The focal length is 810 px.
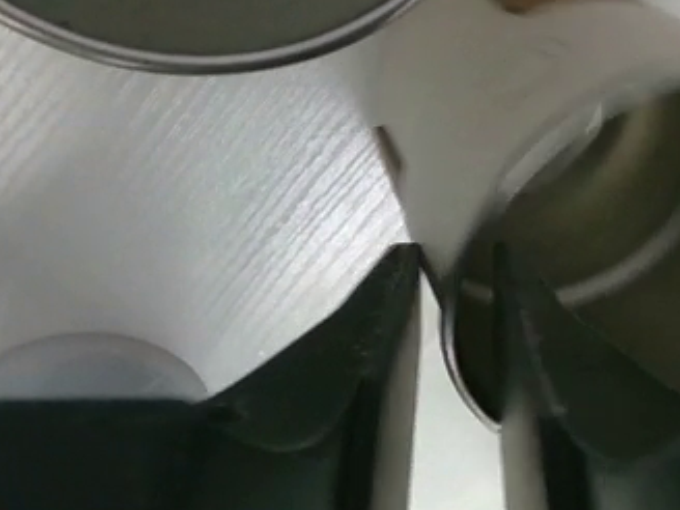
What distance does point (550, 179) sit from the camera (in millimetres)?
181

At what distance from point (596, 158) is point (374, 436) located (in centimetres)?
12.4

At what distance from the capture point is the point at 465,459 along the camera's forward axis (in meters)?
0.26

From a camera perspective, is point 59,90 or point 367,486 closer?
point 367,486

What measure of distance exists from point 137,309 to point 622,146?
0.12 metres

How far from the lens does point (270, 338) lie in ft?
0.73

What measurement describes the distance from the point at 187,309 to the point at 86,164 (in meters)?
0.05

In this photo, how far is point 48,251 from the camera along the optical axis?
0.20 metres

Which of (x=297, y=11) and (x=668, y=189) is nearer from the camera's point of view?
(x=297, y=11)

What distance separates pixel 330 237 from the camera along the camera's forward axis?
8.21 inches

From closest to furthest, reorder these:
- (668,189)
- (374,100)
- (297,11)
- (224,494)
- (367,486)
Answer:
(224,494) < (367,486) < (297,11) < (668,189) < (374,100)

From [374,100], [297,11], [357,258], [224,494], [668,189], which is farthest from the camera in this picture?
[357,258]

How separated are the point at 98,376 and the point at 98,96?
7.2 centimetres

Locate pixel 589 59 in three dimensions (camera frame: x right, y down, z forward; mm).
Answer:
(37, -29, 116)

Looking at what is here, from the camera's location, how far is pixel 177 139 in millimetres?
187

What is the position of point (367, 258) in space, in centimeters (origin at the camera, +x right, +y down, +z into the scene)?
(0.8, 0.0, 21.4)

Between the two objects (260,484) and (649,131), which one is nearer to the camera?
(260,484)

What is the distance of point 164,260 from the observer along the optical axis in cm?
20.3

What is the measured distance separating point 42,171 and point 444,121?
0.313 feet

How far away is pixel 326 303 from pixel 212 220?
40mm

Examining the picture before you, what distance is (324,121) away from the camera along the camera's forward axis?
0.19 metres

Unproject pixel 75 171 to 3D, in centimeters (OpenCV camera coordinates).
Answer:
(-5.8, -1.9, 18.7)

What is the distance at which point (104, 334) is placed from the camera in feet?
0.70
